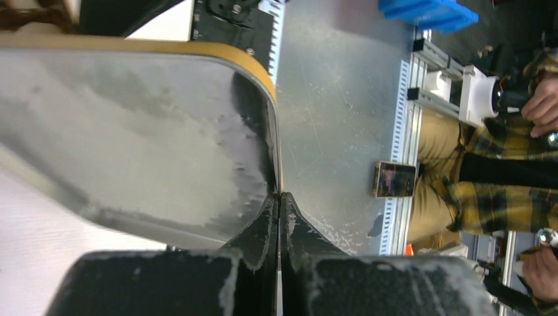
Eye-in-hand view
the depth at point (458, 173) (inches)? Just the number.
36.6
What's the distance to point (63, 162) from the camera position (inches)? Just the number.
7.3
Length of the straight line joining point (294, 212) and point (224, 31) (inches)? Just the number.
12.8
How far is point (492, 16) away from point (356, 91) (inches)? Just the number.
123.3
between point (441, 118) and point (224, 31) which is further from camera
point (441, 118)
